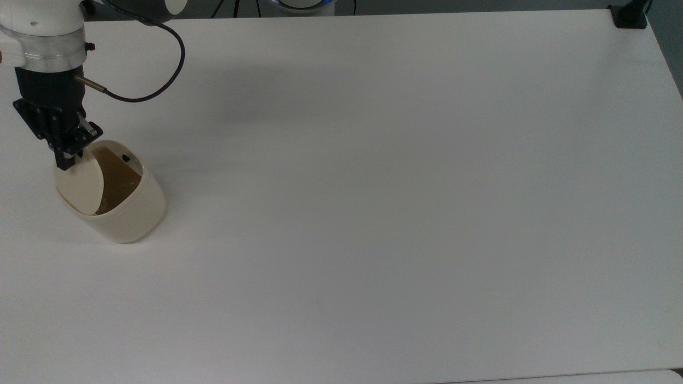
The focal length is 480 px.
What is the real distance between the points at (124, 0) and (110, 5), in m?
0.039
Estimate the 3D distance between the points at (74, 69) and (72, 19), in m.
0.073
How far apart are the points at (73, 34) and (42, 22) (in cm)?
3.6
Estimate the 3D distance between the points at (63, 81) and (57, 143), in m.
0.117
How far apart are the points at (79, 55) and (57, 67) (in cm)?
3.0
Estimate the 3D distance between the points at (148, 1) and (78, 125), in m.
0.200
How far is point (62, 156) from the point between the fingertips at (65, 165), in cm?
2.8
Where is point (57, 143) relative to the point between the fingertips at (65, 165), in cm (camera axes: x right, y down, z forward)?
1.6, -2.8, -4.5
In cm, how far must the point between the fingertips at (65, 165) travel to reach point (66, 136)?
6.8
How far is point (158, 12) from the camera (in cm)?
57.0
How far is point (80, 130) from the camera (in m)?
0.639
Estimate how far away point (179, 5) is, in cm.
58.2
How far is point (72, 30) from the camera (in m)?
0.552
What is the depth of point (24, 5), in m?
0.505
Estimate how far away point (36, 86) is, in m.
0.573
